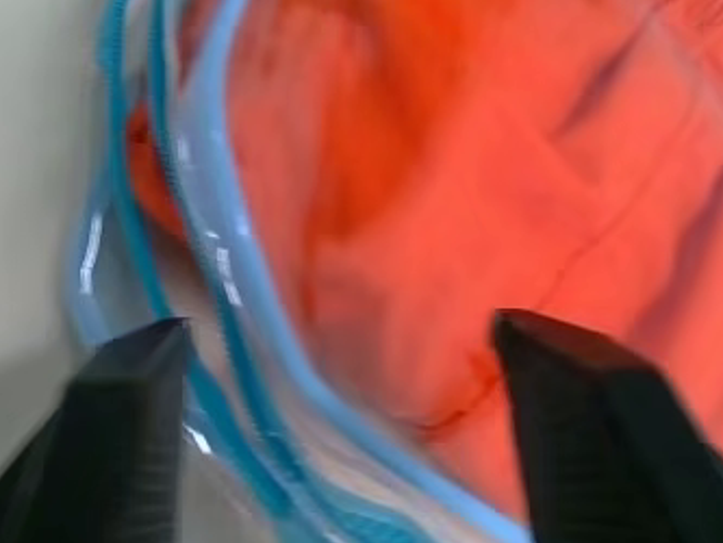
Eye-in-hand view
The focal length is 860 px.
I want to know how far the point at (x=645, y=207) is from the camera.
15.9 cm
Tell me by how much the point at (x=648, y=200) is farther from the camera than the point at (x=3, y=198).
3.2 cm
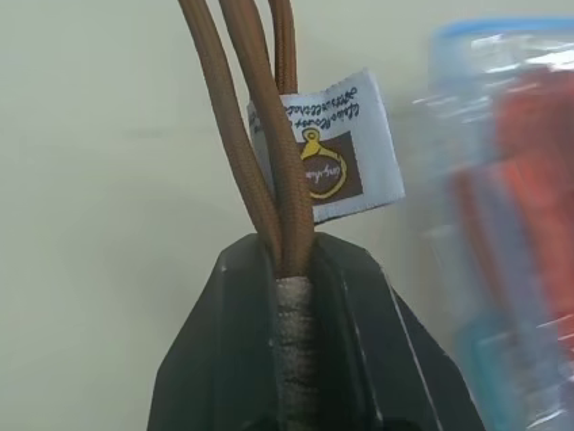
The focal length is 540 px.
I want to know how far the point at (x=205, y=58) is from the camera.
10.1 cm
Tell me by how much the point at (x=278, y=167) is farther from the camera than the point at (x=424, y=331).
2.3 cm
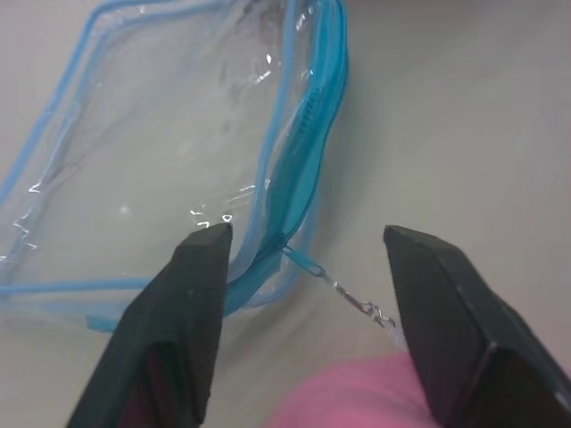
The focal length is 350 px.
I want to know how far the point at (x=221, y=265) is from the camera.
8.2 cm
Tell me by how much the point at (x=326, y=337) is farther from the camera than the point at (x=451, y=259).
5.8 cm
